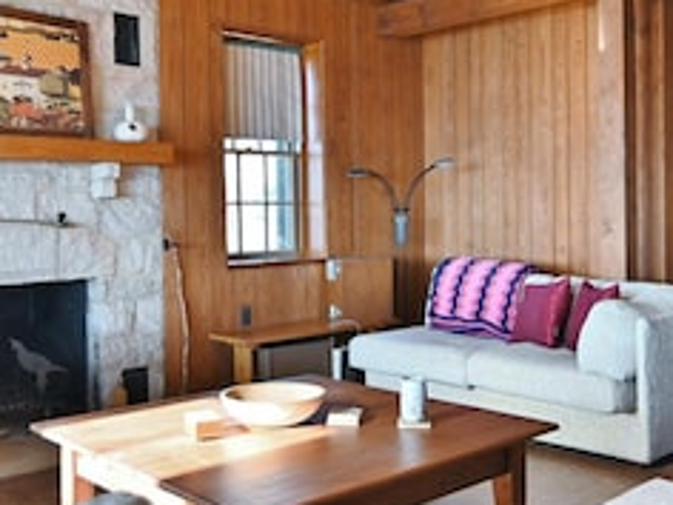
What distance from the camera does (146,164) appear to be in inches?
173

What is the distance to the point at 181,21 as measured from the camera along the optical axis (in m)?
4.62

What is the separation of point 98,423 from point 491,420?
4.26 ft

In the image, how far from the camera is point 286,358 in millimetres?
4808

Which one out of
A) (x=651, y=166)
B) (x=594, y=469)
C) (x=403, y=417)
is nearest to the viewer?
(x=403, y=417)

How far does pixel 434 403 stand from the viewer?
2.95m

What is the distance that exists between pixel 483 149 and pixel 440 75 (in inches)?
25.2

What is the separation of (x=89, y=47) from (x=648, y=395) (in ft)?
10.3

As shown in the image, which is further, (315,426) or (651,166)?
(651,166)

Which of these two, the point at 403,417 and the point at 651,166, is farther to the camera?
the point at 651,166

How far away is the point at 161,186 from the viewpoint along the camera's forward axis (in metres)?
4.58

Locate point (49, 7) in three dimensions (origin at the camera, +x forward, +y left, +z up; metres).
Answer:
(4.15, 1.41, 1.21)

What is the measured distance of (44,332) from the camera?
4.43 m

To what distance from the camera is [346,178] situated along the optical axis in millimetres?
5441

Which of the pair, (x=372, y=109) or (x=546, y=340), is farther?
(x=372, y=109)

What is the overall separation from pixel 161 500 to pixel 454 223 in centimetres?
375

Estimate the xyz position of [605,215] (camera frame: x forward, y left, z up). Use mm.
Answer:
(4666, -1493, 209)

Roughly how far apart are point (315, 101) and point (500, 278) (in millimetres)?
1620

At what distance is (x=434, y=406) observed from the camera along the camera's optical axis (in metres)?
2.91

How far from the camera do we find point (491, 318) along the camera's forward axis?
468 cm

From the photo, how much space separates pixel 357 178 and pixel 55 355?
2.19 m

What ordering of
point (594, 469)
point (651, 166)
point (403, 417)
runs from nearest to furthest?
point (403, 417), point (594, 469), point (651, 166)

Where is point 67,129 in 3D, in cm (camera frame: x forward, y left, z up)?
(420, 134, 61)
